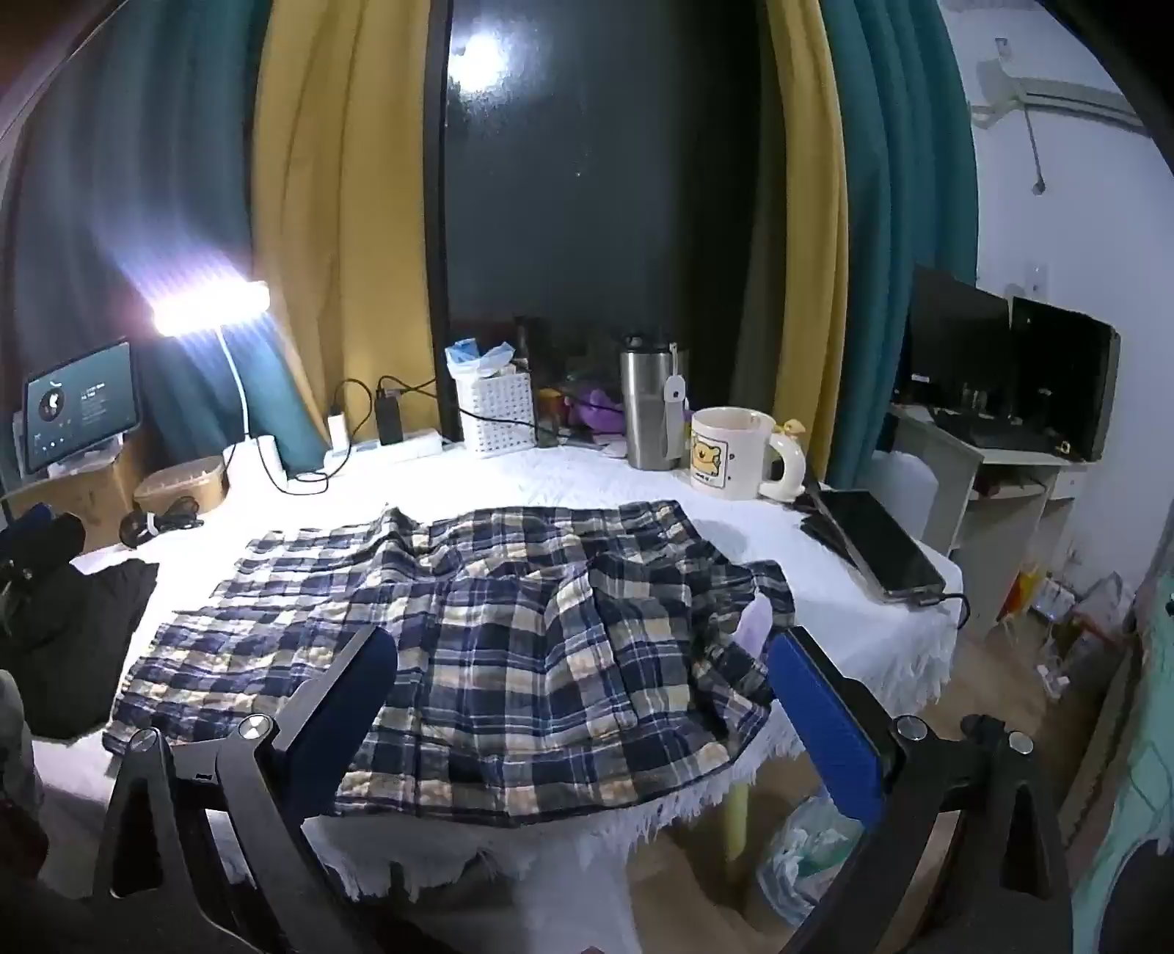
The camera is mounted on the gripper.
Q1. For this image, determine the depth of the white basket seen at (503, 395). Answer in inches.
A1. The depth is 24.0 inches.

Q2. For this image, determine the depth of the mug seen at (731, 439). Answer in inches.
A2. The depth is 17.8 inches.

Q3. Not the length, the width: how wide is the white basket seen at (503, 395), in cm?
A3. About 10.4 centimetres.

